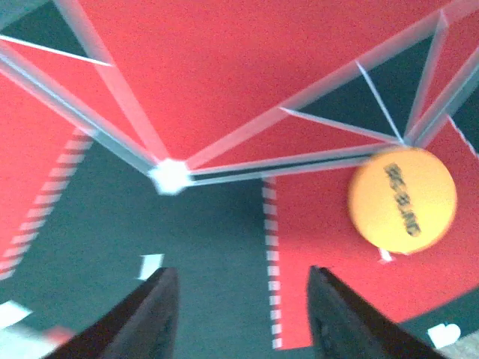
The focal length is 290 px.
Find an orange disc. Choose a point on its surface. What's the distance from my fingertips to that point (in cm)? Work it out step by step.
Where the fingertips would meet: at (242, 284), depth ≈ 9.5 cm
Orange disc: at (403, 196), depth ≈ 13.4 cm
Forward = object depth − fingertip depth = 13.4 − 9.5 = 3.9 cm
Right of the fingertips ≈ 7.5 cm
Down from the fingertips ≈ -2.7 cm
Straight-line distance = √(forward² + right² + down²) = √(3.9² + 7.5² + (-2.7)²) = 8.9 cm
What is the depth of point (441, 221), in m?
0.135
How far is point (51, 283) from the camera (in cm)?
14.6
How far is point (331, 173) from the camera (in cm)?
14.0
